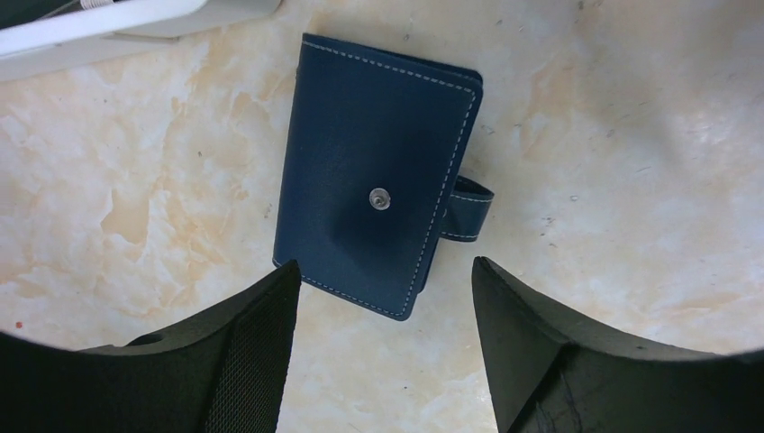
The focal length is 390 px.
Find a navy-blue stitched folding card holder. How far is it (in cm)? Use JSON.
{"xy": [377, 198], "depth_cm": 15.4}
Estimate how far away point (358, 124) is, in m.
0.15
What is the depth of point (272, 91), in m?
0.18
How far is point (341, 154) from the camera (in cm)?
15.4
